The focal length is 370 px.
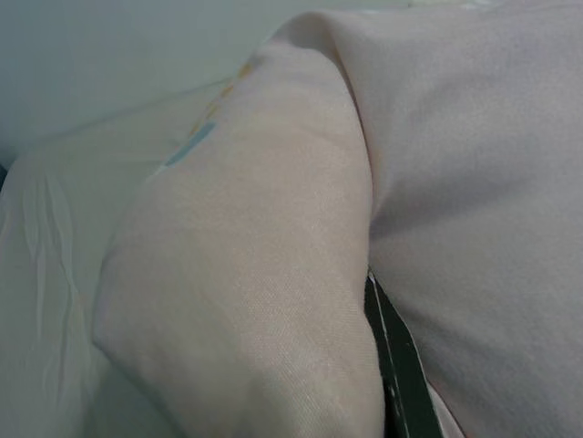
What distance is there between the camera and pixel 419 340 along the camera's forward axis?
0.264 feet

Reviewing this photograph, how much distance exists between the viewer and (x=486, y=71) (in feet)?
0.318

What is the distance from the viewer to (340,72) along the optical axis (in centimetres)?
11.4

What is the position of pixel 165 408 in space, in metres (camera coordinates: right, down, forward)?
(-0.021, 0.032, 0.063)

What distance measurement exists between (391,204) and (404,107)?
2.7 cm

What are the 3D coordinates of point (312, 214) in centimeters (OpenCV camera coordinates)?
(0.4, -0.1, 7.4)

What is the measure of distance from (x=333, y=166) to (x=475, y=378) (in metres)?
0.052

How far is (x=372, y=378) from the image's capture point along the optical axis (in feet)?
0.207

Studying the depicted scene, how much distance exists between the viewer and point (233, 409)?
57 mm

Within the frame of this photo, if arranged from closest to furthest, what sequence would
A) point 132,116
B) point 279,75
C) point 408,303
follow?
point 408,303
point 279,75
point 132,116

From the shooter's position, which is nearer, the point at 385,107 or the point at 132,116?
the point at 385,107

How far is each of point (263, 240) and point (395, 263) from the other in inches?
1.60

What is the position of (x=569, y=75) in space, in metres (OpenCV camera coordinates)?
(0.069, -0.036, 0.091)

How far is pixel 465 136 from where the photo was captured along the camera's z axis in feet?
0.303

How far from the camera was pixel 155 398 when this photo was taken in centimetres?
6.4

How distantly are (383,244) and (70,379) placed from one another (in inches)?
20.51

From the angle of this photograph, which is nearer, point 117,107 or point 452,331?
point 452,331

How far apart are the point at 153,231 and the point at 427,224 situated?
0.208 feet

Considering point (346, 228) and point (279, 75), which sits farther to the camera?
point (279, 75)

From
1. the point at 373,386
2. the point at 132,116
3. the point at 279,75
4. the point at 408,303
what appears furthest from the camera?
the point at 132,116

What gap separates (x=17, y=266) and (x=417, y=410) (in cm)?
72.0

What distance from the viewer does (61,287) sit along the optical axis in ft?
1.875

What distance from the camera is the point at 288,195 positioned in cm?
7.5
